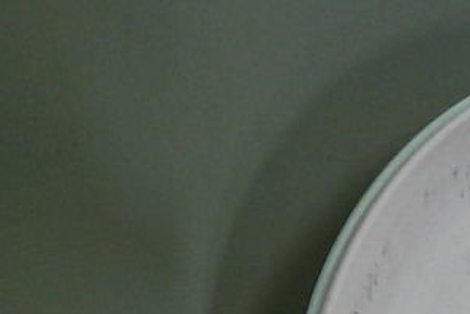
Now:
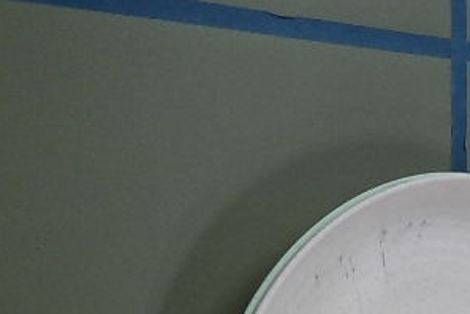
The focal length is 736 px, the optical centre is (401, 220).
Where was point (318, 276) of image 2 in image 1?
[429, 193]
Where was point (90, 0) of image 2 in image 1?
out of view
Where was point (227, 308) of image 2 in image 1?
[311, 230]
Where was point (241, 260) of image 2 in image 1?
[330, 170]
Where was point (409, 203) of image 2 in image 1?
out of view
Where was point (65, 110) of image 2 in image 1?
out of view
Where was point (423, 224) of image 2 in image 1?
out of view
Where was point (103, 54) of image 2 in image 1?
out of view
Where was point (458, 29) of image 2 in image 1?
out of view
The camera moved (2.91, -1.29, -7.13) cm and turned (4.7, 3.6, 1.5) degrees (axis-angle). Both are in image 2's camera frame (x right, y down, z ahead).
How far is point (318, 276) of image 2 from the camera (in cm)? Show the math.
Match in image 1: (429, 193)
Lens distortion: small
Without the rotation = (429, 193) rotated by (-4.7, -3.6, -1.5) degrees = (383, 253)
Shift in x = 383 - 318 = 65 px
Pixels from centre = 383 - 401 = -18 px
Depth = (focal length · move right - pixels from centre · move ahead) / shift = (736 · 2.91 - (-18) · (-7.13)) / 65 = (2141.76 - 128.34) / 65 = 2013.42 / 65 = 31.0 cm
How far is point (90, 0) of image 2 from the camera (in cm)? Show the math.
Match in image 1: out of view, so can't triangulate
Depth ≈ 28.2 cm
